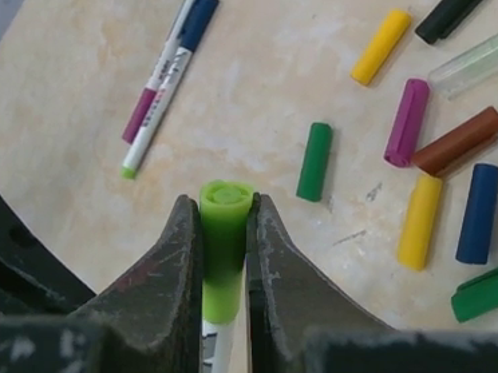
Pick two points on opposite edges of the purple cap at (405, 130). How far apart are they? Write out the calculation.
Actual span ≈ 4.3 cm
Edge pixels: (395, 166), (421, 79)
Span in the image = sqrt((421 - 395)^2 + (166 - 79)^2) = 91 px
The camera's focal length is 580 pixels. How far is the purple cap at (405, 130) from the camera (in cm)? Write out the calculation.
Depth = focal length * actual span / span in the image = 580 * 4.3 / 91 = 27.4 cm
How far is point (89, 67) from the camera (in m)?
0.501
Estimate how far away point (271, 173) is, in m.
0.328
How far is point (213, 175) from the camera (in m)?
0.357
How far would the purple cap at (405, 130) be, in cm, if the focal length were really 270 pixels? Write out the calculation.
Depth = focal length * actual span / span in the image = 270 * 4.3 / 91 = 12.8 cm
